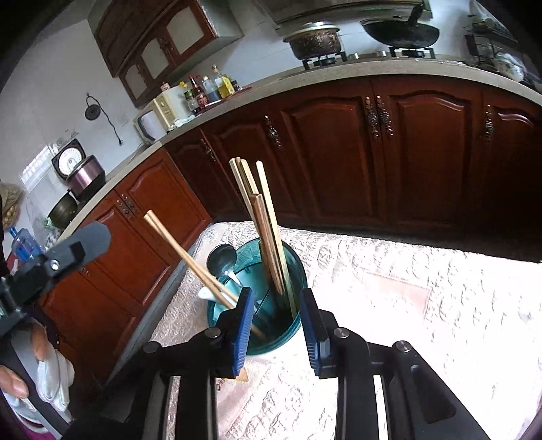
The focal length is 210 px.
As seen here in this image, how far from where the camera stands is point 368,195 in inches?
32.02

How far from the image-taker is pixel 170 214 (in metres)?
1.221

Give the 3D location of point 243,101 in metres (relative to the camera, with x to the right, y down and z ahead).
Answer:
(-0.122, -0.543, 0.686)

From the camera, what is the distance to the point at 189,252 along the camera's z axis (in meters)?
1.376

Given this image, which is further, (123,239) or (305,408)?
(123,239)

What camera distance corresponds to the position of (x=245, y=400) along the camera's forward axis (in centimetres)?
22.7

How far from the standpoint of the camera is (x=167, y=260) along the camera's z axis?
48.50 inches

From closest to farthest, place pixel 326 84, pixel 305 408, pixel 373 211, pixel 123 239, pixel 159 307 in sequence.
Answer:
pixel 305 408 < pixel 326 84 < pixel 373 211 < pixel 123 239 < pixel 159 307

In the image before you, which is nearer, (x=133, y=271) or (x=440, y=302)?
(x=440, y=302)

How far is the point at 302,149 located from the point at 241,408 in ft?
2.769

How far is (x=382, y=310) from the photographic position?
245mm

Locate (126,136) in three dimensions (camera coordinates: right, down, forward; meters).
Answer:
(-1.230, -0.852, 1.247)

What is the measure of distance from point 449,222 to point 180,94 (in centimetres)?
172.1

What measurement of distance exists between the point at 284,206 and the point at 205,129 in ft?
1.893

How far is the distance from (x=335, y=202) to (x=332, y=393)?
0.840m

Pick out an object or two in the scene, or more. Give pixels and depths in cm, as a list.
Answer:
- dark spoon [221,259]: 22.5 cm
- pale embroidered tablecloth [407,305]: 22.8 cm
- teal translucent cup [271,294]: 24.7 cm

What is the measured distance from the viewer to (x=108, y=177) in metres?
1.078

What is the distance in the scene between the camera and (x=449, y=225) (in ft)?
2.241
